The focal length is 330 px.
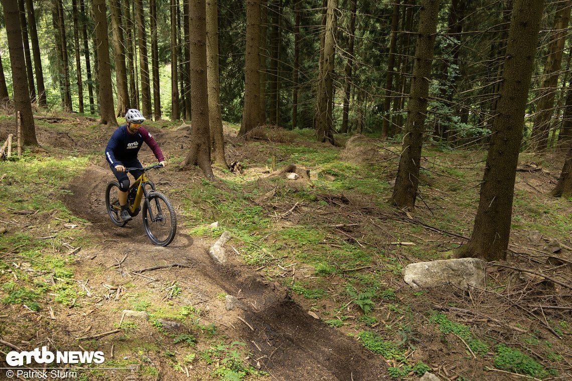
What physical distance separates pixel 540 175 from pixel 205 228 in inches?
527

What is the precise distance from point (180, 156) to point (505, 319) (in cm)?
1073

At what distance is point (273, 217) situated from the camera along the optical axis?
8039mm

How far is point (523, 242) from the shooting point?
25.0 feet

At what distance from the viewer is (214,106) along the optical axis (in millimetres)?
11367

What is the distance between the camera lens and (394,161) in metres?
12.6

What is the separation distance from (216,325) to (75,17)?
2494 cm

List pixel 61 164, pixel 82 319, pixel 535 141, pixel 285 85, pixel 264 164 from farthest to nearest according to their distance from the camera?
pixel 285 85 > pixel 264 164 > pixel 61 164 > pixel 535 141 > pixel 82 319

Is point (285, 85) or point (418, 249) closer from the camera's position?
point (418, 249)

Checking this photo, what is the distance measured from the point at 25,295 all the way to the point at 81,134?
1358 centimetres

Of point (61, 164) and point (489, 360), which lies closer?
point (489, 360)

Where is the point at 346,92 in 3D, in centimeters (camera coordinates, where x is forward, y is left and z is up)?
(1447, -266, 429)

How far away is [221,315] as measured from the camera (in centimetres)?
478

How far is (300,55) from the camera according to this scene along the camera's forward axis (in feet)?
83.5

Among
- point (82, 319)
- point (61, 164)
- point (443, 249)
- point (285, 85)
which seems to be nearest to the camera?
point (82, 319)

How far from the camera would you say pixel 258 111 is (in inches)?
626

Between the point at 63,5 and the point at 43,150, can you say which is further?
the point at 63,5

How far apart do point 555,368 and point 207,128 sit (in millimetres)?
9254

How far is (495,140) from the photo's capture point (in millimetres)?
5590

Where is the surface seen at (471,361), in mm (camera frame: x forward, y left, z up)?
(4152, -2341, -2158)

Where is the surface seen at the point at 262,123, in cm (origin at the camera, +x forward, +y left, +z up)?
(1692, 123, 347)

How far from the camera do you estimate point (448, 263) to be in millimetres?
5691

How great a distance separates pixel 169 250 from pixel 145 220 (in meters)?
1.04
